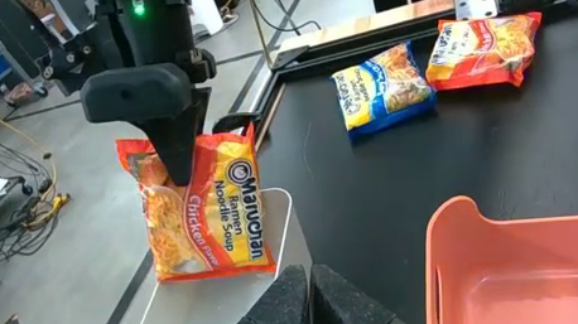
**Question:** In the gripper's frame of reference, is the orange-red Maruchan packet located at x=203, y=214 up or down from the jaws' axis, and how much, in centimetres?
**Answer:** 6.1cm down

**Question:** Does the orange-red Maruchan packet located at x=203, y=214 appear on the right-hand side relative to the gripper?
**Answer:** no

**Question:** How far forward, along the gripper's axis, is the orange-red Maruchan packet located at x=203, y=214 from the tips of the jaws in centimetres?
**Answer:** 21.2cm

